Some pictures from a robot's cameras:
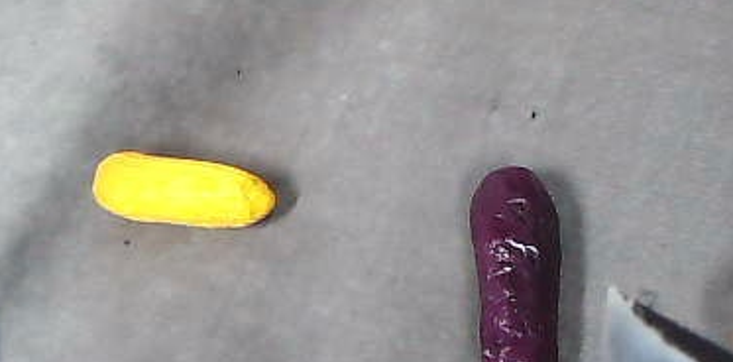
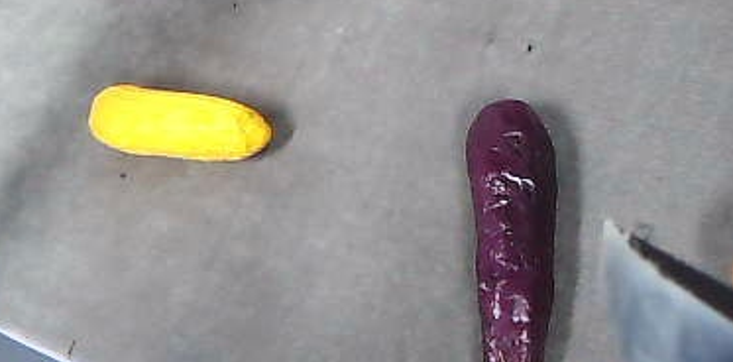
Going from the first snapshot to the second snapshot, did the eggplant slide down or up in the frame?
Up
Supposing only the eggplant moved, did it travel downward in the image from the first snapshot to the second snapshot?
No
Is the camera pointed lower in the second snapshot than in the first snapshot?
Yes
